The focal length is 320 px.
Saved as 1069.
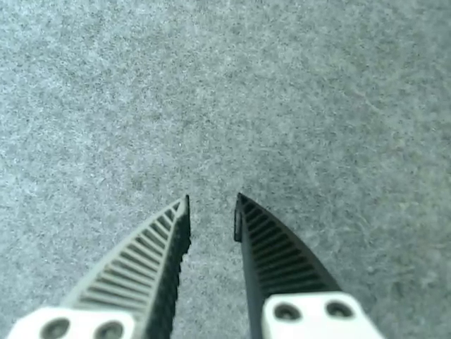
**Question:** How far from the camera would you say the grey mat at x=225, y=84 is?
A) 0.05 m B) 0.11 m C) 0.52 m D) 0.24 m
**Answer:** D) 0.24 m

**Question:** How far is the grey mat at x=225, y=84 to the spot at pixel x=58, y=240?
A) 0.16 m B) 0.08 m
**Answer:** A) 0.16 m

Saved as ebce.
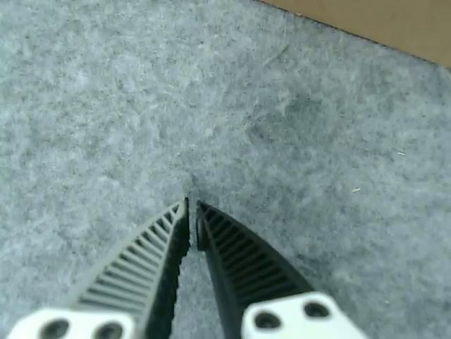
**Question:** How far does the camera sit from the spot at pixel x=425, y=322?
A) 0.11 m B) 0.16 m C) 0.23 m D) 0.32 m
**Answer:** B) 0.16 m

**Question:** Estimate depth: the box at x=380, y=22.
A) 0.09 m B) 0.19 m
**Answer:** B) 0.19 m

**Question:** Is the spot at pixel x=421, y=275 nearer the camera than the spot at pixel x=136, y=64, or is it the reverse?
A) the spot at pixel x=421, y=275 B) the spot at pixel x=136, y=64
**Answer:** A) the spot at pixel x=421, y=275

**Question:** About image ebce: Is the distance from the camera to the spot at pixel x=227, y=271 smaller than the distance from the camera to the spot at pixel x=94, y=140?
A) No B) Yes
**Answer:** B) Yes

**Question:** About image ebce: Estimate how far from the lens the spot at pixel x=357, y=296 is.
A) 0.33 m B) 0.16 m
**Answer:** B) 0.16 m

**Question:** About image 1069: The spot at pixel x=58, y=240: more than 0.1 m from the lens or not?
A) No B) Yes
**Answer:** B) Yes

